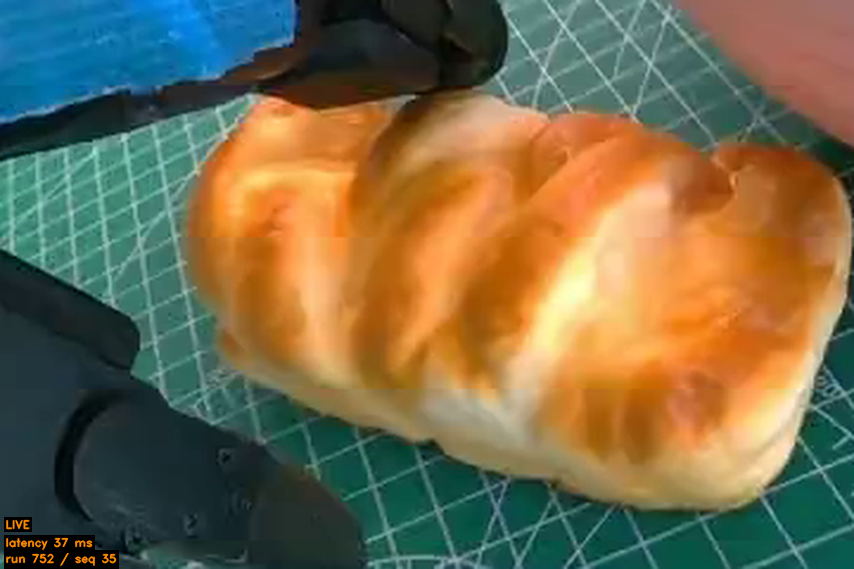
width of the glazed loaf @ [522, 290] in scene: 0.061m.
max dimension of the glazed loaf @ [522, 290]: 0.106m.
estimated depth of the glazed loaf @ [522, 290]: 0.138m.
